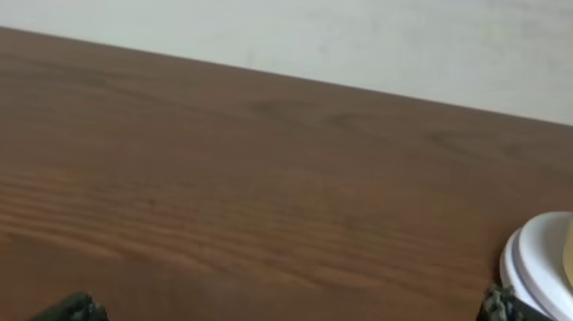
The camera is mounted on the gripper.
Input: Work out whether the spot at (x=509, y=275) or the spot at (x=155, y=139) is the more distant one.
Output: The spot at (x=155, y=139)
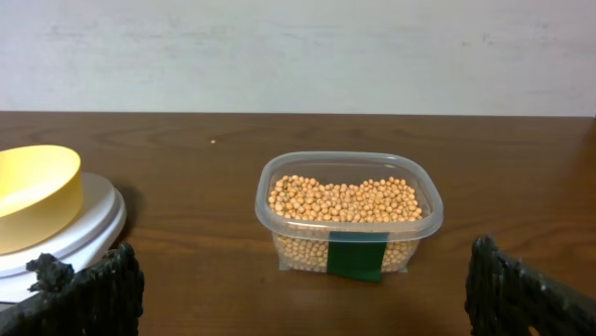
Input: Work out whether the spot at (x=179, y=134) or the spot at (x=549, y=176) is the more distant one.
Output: The spot at (x=179, y=134)
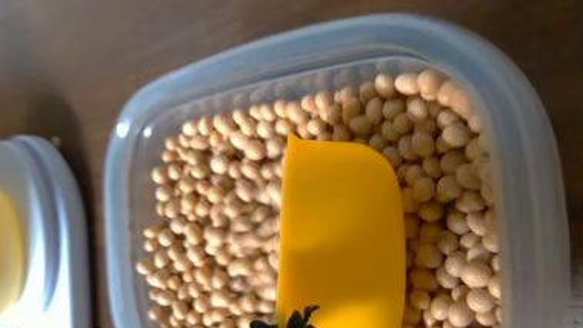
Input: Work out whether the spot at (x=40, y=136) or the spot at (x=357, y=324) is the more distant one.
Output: The spot at (x=40, y=136)
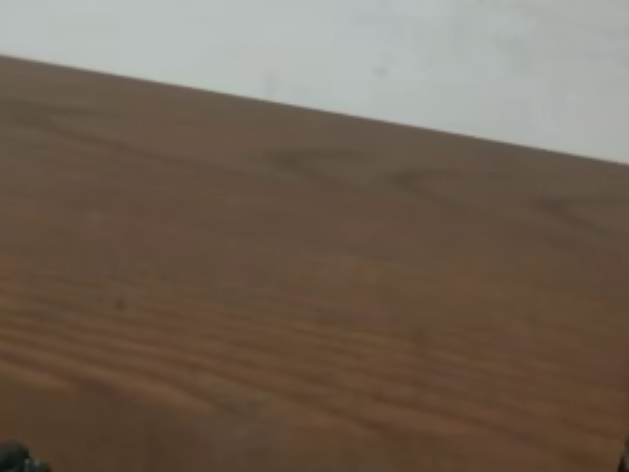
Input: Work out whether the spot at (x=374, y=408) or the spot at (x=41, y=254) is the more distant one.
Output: The spot at (x=41, y=254)
